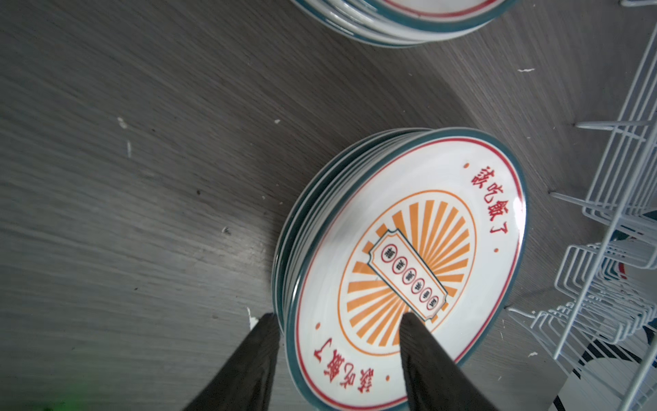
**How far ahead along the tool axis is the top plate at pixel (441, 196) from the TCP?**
6.1 cm more.

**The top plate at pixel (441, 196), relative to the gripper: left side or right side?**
Right, judging by the image.

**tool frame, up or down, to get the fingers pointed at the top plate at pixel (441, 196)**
It's up.

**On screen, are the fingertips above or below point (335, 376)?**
In the photo, the fingertips are above point (335, 376).

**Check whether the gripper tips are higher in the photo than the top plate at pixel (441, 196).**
No.

